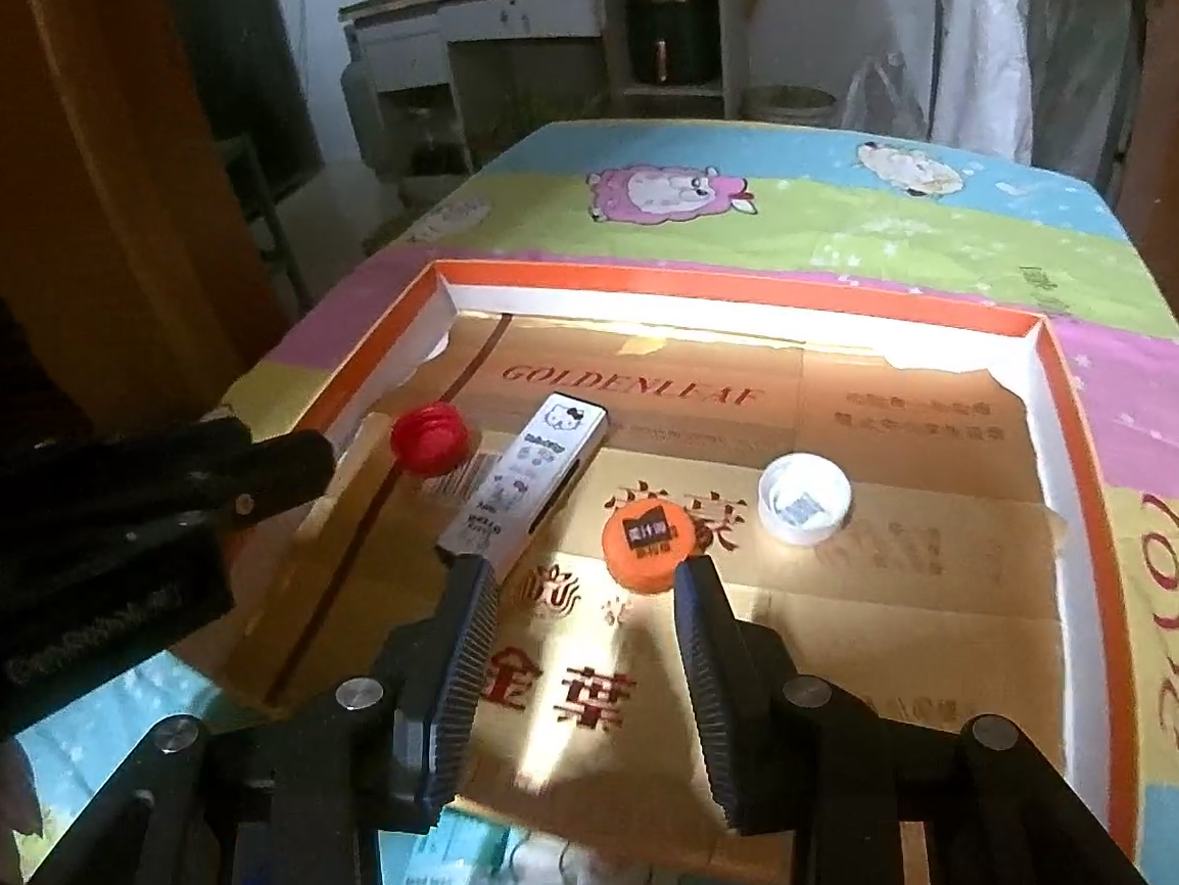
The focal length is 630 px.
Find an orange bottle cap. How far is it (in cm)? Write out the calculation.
Pixel: (649, 537)
Endpoints: (619, 584), (672, 502)
Size in pixels = sqrt((672 - 619)^2 + (584 - 502)^2) = 98 px
Real size ≈ 3.1 cm
Distance from the camera = focal length * real size / size in pixels = 630 * 3.1 / 98 = 19.9 cm
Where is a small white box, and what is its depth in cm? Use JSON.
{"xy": [524, 485], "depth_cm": 21.5}
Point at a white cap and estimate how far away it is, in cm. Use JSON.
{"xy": [802, 491], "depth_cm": 19.7}
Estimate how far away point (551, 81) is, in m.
1.766
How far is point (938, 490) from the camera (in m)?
0.202
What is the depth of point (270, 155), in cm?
243.4
